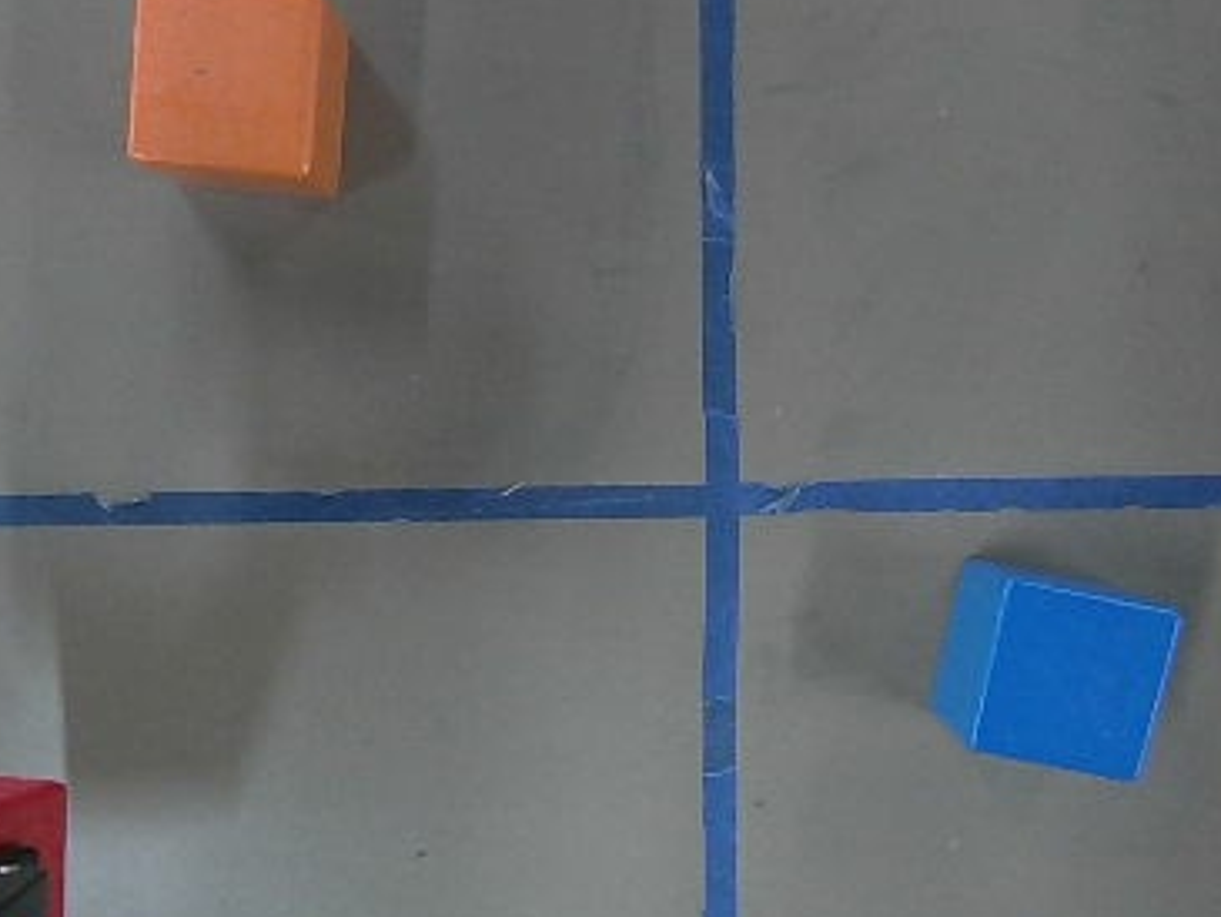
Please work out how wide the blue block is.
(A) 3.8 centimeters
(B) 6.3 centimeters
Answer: (B)
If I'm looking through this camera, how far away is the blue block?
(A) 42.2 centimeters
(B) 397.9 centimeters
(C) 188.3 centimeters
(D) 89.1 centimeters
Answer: (A)
